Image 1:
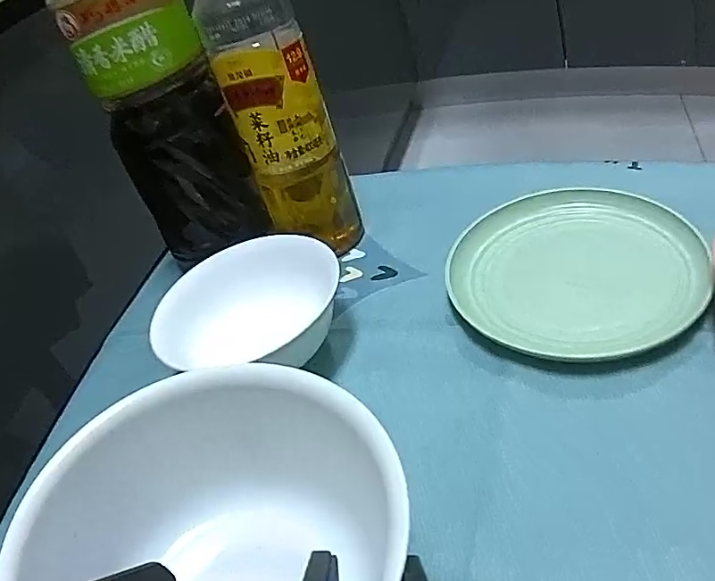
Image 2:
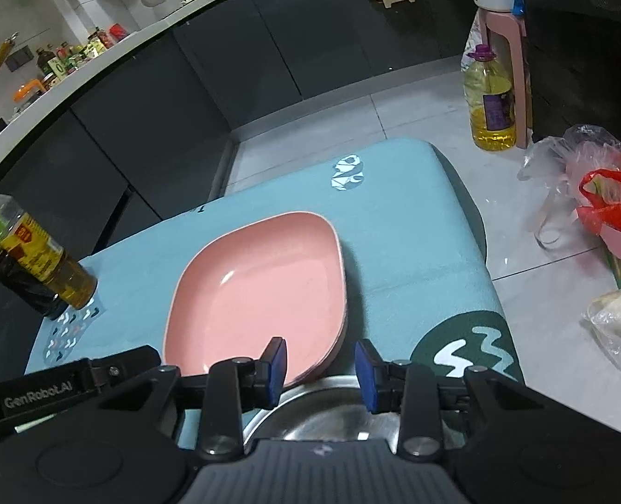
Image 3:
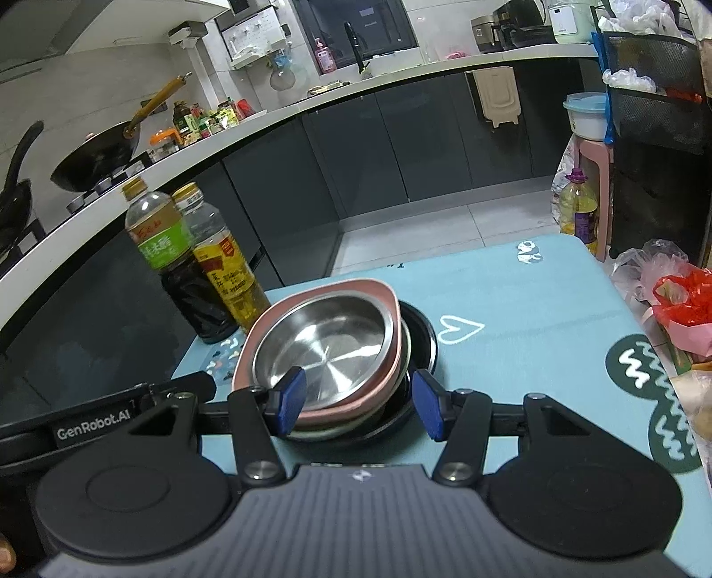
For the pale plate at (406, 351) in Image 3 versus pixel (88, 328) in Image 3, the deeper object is pixel (88, 328) in Image 3.
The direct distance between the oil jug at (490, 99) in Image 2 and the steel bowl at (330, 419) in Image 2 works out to 1.02 m.
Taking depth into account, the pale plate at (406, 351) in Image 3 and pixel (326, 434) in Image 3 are 0.08 m apart.
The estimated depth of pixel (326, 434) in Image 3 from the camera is 0.21 m.
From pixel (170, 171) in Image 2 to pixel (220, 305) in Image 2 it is 0.95 m.
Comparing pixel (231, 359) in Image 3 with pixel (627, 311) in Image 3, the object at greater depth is pixel (231, 359) in Image 3.
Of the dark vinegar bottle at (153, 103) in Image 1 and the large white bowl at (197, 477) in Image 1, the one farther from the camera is the dark vinegar bottle.
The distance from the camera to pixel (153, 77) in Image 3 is 1.13 m.
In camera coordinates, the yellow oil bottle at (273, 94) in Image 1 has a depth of 0.36 m.
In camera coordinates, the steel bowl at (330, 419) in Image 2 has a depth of 0.17 m.
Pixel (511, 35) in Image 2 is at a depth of 0.70 m.
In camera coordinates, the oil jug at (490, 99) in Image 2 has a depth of 0.85 m.
